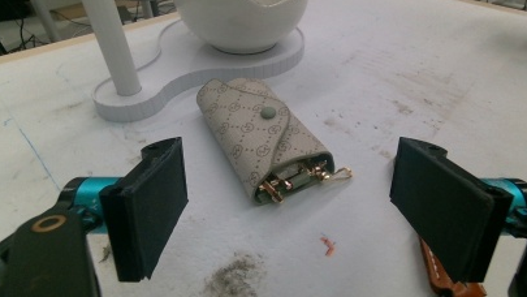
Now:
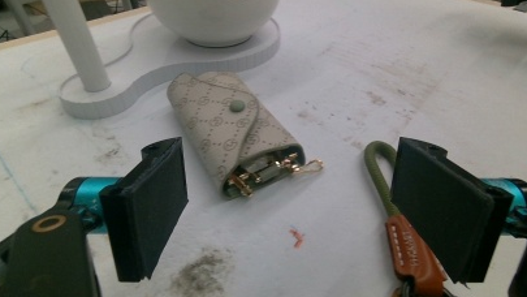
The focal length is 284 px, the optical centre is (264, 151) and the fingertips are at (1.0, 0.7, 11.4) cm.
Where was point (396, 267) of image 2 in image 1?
[431, 280]
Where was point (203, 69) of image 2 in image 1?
[230, 76]
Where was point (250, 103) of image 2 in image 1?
[281, 110]
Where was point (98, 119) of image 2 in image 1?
[129, 122]
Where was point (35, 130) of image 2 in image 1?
[71, 132]
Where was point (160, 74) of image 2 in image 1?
[188, 80]
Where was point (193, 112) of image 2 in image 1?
[224, 118]
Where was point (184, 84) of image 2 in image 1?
[214, 89]
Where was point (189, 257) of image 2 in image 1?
[221, 261]
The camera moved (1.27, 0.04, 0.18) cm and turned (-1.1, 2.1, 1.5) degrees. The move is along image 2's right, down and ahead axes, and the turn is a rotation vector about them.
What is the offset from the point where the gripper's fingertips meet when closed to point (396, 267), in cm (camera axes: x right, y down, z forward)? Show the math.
Match in image 1: (431, 280)
Lens distortion: small
Without the rotation = (431, 280) rotated by (1.1, -2.1, -1.5) degrees = (419, 267)
Parallax in x = 419 - 396 = 23 px
Pixels from centre = 419 - 264 = 155 px
Depth = (focal length * move right - pixels from centre * move ahead) / parallax = (284 * 1.27 - 155 * 0.18) / 23 = (360.68 - 27.9) / 23 = 332.78 / 23 = 14.5 cm
Right of the camera = (x - centre x) * depth / focal length = (396 - 264) * 14.5 / 284 = 6.7 cm
Down from the camera = (y - centre y) * depth / focal length = (267 - 151) * 14.5 / 284 = 5.9 cm
From the fingertips = (right, down, depth) - fingertips = (6.7, 5.9, 14.5) - (1.0, 0.7, 11.4) = (5.7, 5.2, 3.1) cm
Between the fingers? no
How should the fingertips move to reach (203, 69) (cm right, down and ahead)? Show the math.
Match in image 1: (230, 76)
Lens distortion: small
Without the rotation = (230, 76) rotated by (1.1, -2.1, -1.5) degrees = (217, 71)
Parallax in x = 217 - 203 = 14 px
Pixels from centre = 217 - 264 = -47 px
Depth = (focal length * move right - pixels from centre * move ahead) / parallax = (284 * 1.27 - (-47) * 0.18) / 14 = (360.68 - (-8.46)) / 14 = 369.14 / 14 = 26.4 cm
Right of the camera = (x - centre x) * depth / focal length = (203 - 264) * 26.4 / 284 = -5.7 cm
Down from the camera = (y - centre y) * depth / focal length = (69 - 151) * 26.4 / 284 = -7.6 cm
From the fingertips = (right, down, depth) - fingertips = (-5.7, -7.6, 26.4) - (1.0, 0.7, 11.4) = (-6.7, -8.3, 15.0) cm
Between the fingers? no
